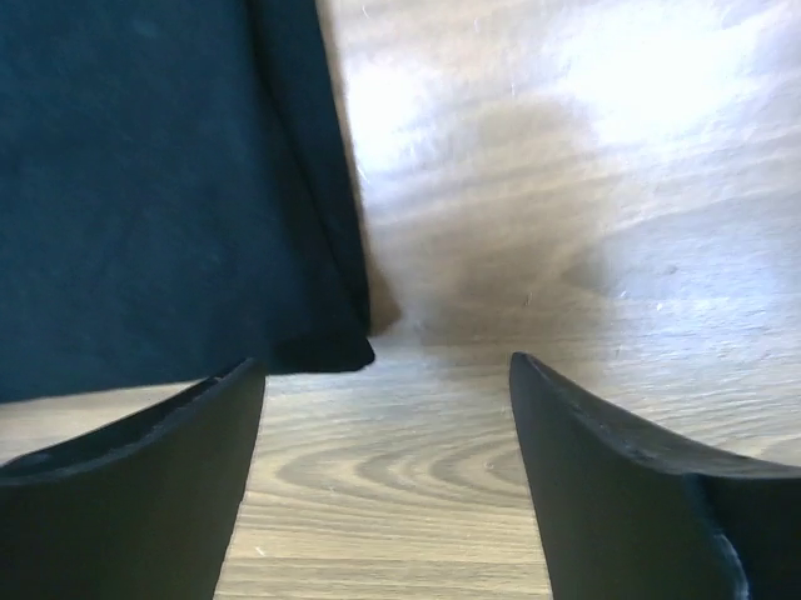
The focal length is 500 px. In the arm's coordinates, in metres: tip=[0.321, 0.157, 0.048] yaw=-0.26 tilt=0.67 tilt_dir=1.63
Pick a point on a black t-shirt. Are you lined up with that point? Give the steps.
Black t-shirt: pixel (152, 188)
Going straight down, the gripper lands at: (404, 342)
Gap right in the picture ≈ -0.090 m
Gap up in the picture ≈ 0.054 m
Picture right, in the arm's axes = (cos(yaw), sin(yaw)) = (cos(-0.26), sin(-0.26)) = (0.966, -0.257)
Picture up, in the arm's axes = (-sin(yaw), cos(yaw)) = (0.257, 0.966)
Move = gap right × picture right + gap up × picture up = -0.090 × (0.966, -0.257) + 0.054 × (0.257, 0.966) = (-0.073, 0.075) m
Target = tip + move = (0.321, 0.157) + (-0.073, 0.075) = (0.248, 0.232) m
Distance to move = √((-0.073)² + 0.075²) = 0.105 m
Lined up (within 0.02 m)? 0.105 ≥ 0.02, so no
